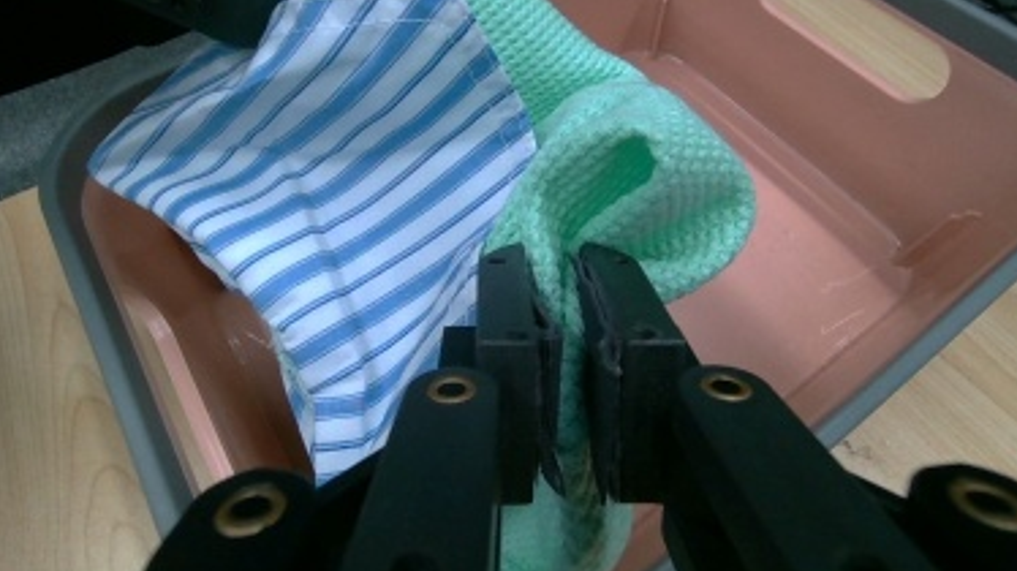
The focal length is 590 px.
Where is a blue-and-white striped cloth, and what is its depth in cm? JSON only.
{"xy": [324, 150], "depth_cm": 13.2}
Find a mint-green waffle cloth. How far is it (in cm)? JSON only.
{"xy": [634, 186], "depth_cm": 9.7}
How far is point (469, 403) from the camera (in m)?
0.064
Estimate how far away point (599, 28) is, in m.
0.286
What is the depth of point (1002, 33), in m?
0.186
